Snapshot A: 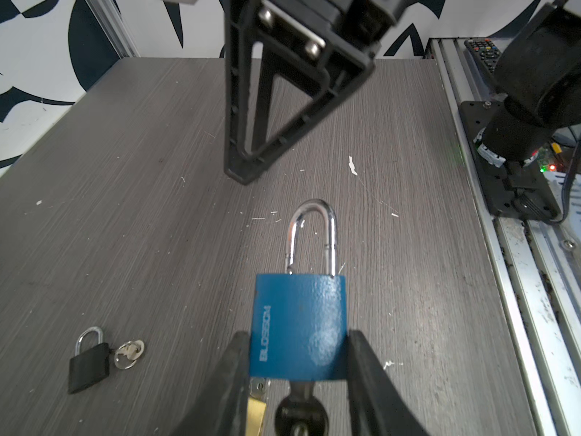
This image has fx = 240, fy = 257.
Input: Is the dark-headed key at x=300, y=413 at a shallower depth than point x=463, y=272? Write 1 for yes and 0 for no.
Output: 1
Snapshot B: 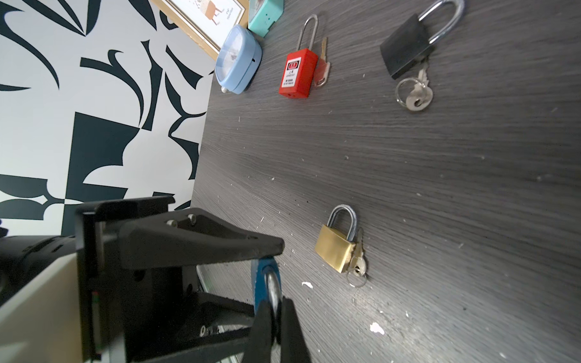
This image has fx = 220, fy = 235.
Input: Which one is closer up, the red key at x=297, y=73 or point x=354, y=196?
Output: Point x=354, y=196 is nearer.
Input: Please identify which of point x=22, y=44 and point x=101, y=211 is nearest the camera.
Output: That's point x=101, y=211.
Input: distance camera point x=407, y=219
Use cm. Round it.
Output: Roughly 16 cm from the viewpoint.
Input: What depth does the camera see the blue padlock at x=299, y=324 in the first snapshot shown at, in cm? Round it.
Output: 9 cm, roughly.
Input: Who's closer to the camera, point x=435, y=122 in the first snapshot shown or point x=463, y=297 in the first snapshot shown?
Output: It's point x=463, y=297 in the first snapshot shown.
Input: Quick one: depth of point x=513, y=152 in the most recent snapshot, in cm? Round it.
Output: Approximately 12 cm.
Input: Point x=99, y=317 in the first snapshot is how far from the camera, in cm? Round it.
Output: 27 cm from the camera.
